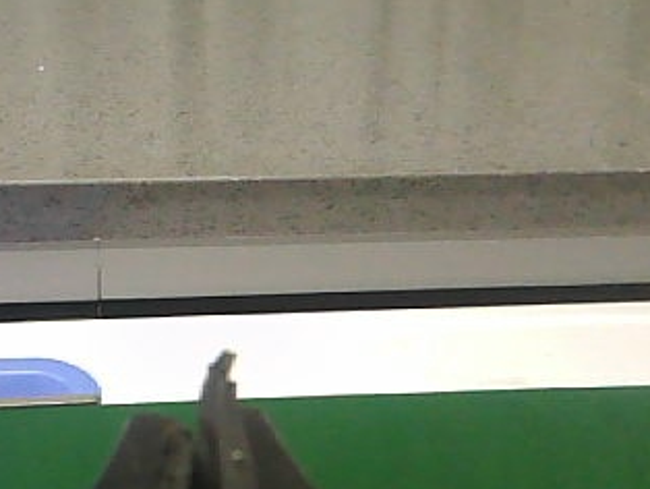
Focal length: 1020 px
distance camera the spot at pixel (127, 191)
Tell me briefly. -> I'd say 22.2 inches.
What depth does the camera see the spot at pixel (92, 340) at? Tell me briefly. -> 22.9 inches.
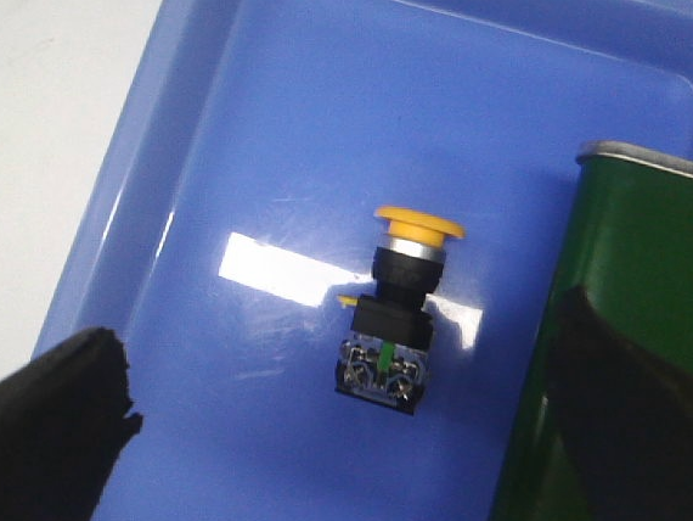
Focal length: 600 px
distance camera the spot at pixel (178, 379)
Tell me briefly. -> I'd say 10.7 inches.
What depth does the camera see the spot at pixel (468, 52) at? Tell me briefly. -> 10.8 inches.
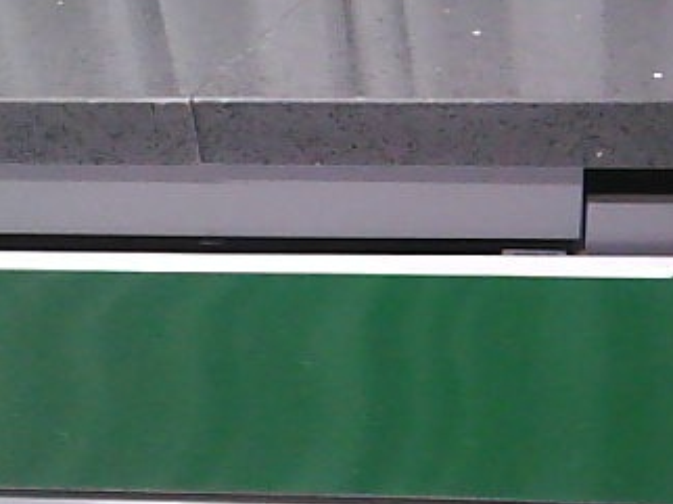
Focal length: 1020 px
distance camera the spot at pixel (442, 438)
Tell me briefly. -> I'd say 12.2 inches.
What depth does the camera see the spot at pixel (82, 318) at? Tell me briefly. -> 16.1 inches.
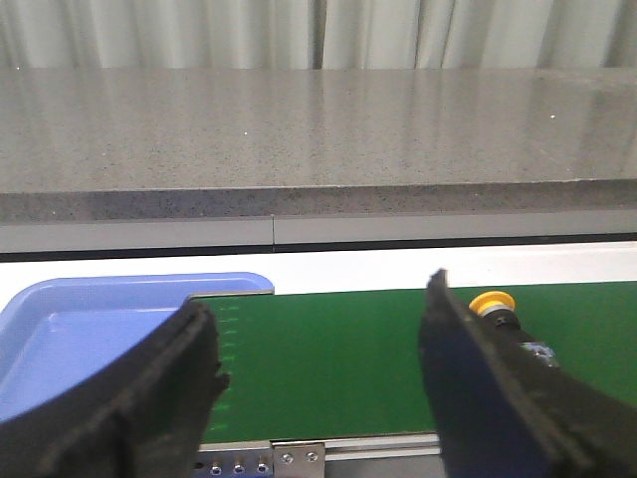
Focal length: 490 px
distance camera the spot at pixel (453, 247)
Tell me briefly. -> I'd say 25.3 inches.
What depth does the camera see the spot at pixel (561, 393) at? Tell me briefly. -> 2.7 inches.
